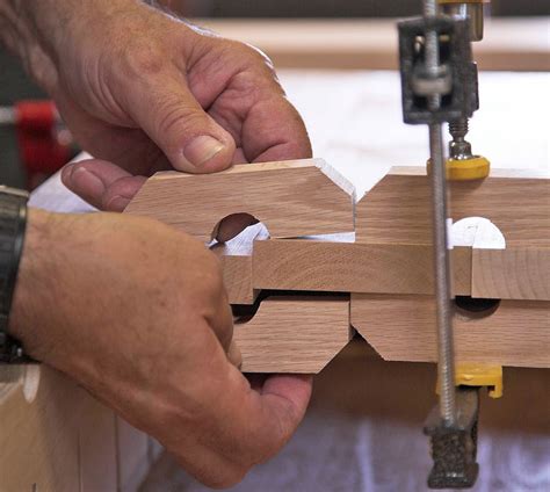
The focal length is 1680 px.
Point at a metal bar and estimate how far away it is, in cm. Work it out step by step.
Location: (441, 275)
Edge pixels: (434, 124), (448, 424)
Size in pixels = sqrt((448 - 434)^2 + (424 - 124)^2) = 300 px
Actual size: about 15.5 cm
Distance = focal length * actual size / size in pixels = 1680 * 15.5 / 300 = 86.8 cm
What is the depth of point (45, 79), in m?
1.266
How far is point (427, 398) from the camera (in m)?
1.234
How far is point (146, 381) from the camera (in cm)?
89.0
